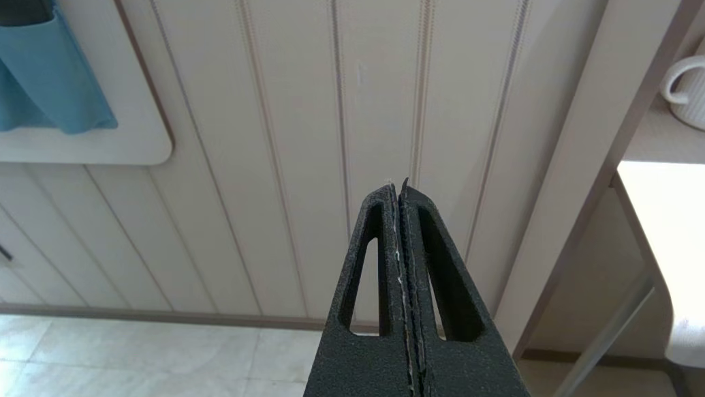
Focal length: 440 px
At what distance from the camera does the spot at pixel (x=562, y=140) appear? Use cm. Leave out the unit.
64.5
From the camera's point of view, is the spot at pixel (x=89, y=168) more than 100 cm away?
no
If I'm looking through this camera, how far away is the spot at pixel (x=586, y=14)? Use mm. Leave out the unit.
565
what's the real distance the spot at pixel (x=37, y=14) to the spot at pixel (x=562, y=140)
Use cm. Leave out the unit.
72.8
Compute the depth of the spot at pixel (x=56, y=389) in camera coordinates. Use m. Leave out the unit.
1.072
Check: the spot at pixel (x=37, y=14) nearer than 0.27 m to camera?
no
